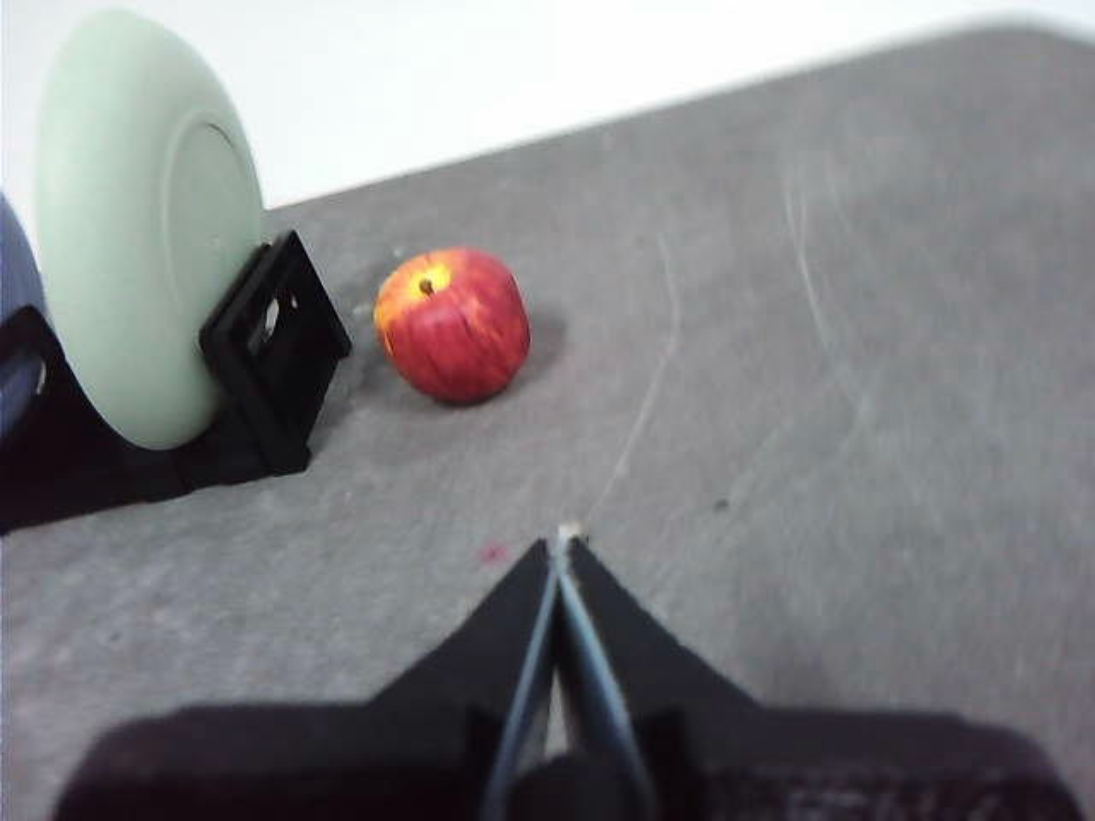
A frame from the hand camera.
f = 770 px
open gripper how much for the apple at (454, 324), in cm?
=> about 6.8 centimetres
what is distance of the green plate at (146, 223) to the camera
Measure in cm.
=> about 30.2 centimetres
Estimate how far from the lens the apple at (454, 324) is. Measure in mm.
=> about 345 millimetres
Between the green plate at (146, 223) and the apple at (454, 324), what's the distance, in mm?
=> about 126 millimetres
